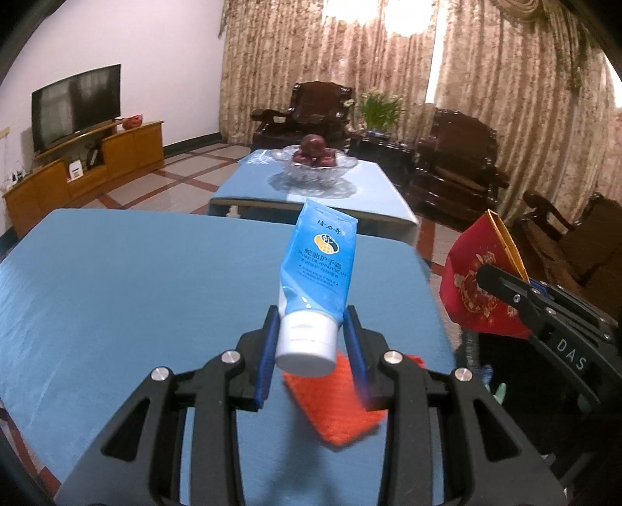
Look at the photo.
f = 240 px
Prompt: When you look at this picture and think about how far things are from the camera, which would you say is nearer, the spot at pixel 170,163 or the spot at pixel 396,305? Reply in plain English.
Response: I'd say the spot at pixel 396,305.

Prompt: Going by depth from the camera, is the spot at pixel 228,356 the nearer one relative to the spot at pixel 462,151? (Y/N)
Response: Y.

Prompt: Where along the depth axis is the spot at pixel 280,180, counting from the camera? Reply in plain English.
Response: 0.712 metres from the camera.

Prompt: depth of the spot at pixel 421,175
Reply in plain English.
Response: It's 1.682 metres away.

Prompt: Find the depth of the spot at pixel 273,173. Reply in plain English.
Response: Roughly 0.765 metres from the viewpoint.

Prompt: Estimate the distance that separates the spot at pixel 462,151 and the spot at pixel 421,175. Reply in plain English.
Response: Close to 0.720 metres.

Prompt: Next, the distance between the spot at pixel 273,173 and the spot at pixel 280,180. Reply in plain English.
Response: About 0.075 metres apart.

